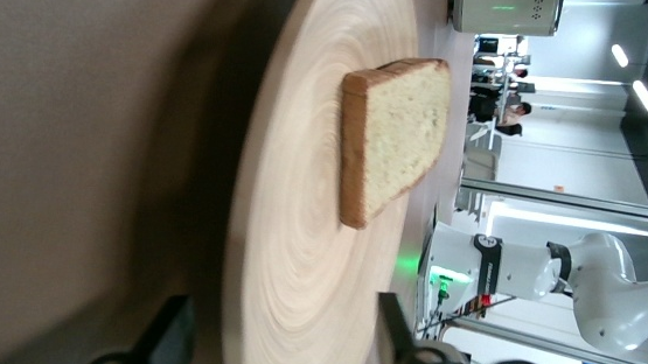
How far am I from the bread, measured at the fingertips? No need to be exact. Write numbers in words. -> Eight inches
